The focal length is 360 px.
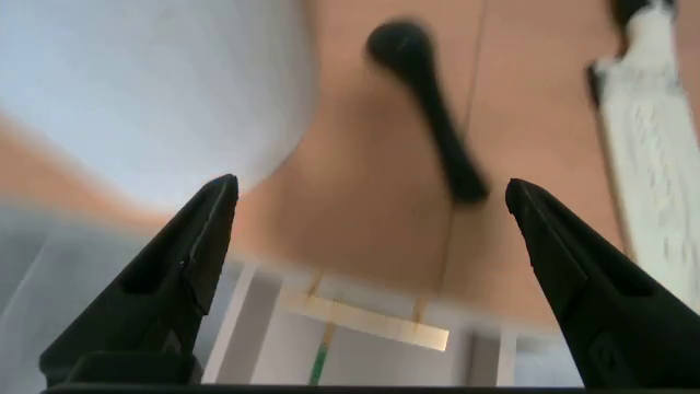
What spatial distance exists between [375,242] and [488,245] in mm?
70

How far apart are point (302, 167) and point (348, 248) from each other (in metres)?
0.066

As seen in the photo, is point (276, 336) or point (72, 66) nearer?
point (72, 66)

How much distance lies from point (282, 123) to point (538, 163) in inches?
6.91

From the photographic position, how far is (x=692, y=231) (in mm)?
214

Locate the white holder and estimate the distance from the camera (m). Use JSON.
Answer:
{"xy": [143, 89], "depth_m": 0.144}

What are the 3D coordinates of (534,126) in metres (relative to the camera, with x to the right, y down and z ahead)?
(0.136, -0.050, 0.261)

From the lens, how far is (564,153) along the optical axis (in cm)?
24.9

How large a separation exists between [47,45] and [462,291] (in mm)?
218

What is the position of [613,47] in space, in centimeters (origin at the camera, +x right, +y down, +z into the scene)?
(22.0, -12.2, 29.6)

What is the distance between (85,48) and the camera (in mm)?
119

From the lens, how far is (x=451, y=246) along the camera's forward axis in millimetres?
223

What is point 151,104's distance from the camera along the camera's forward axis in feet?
0.500

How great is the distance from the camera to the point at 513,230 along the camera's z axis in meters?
0.225

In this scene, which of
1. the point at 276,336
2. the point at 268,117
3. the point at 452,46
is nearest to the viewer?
the point at 268,117

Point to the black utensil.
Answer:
[431,115]

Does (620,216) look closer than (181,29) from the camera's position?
No

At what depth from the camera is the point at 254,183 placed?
0.241m

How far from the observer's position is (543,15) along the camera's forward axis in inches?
12.51

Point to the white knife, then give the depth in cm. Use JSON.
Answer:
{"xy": [654, 142], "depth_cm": 24.2}
